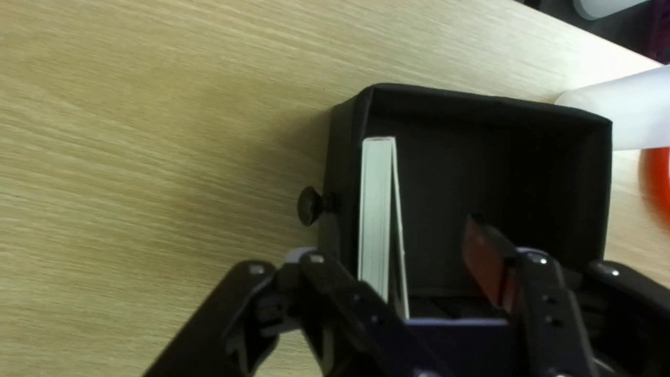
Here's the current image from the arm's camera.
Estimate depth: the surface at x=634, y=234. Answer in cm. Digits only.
33.3
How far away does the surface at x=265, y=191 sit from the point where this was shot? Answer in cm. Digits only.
24.9
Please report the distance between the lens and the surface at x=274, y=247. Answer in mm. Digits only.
252
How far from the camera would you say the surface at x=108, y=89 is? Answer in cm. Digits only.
22.2
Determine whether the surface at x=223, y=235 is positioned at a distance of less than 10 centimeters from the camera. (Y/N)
N
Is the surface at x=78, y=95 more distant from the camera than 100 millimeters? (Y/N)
Y
